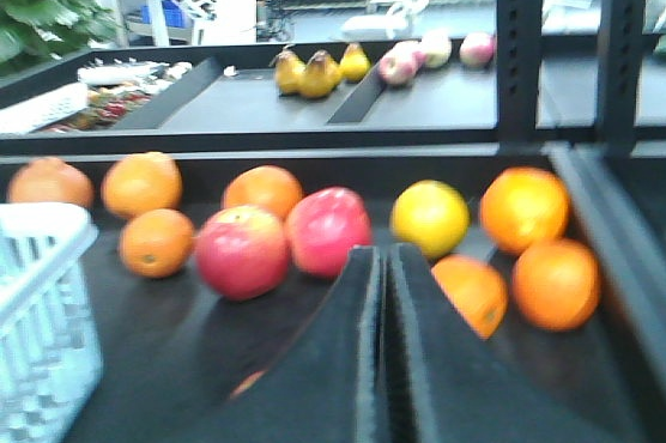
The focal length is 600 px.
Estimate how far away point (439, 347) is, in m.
0.081
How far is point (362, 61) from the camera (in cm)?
141.9
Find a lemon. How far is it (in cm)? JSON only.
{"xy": [429, 213], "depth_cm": 63.7}
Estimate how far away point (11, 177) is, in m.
0.869
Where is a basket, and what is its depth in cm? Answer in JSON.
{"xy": [49, 340], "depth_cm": 42.6}
